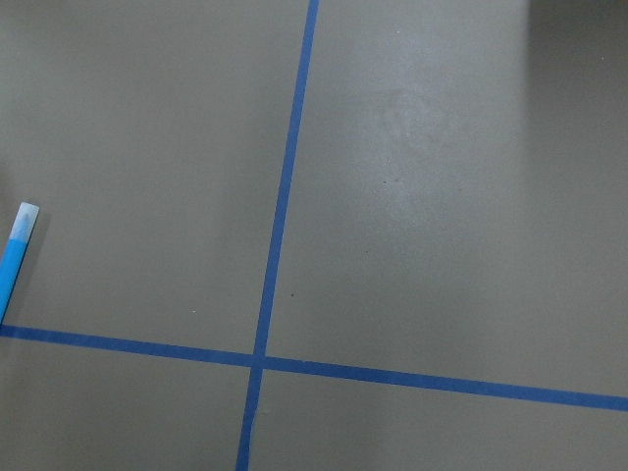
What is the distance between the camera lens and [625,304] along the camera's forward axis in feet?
1.20

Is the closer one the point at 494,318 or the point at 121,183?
the point at 494,318

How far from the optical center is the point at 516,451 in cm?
34.1

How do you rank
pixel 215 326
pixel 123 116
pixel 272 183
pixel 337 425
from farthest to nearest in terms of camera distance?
pixel 123 116, pixel 272 183, pixel 215 326, pixel 337 425

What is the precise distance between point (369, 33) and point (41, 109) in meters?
0.34

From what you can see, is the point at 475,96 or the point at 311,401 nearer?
the point at 311,401

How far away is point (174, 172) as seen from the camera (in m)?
0.43

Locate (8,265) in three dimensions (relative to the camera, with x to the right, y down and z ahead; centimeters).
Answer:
(-26.9, 2.8, 39.7)

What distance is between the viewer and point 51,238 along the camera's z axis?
0.41 m

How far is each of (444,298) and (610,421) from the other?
0.15 m

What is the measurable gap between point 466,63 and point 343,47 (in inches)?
4.78

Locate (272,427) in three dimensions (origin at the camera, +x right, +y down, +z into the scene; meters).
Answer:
(-0.033, 0.152, 0.357)

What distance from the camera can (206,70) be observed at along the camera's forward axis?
0.46 metres

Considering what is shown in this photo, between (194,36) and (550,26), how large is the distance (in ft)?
1.18

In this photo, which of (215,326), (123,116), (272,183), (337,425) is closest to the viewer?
(337,425)

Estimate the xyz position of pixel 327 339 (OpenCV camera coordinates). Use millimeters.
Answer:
(11, 87, 373)

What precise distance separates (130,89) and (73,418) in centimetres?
31.0

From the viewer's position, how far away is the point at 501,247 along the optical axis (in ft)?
1.27

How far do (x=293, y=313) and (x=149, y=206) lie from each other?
0.550ft

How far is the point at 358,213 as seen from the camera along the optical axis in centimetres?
40.4

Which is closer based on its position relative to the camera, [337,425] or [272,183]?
[337,425]

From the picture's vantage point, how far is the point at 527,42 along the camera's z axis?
444 millimetres

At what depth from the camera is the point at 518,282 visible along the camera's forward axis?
0.38 m
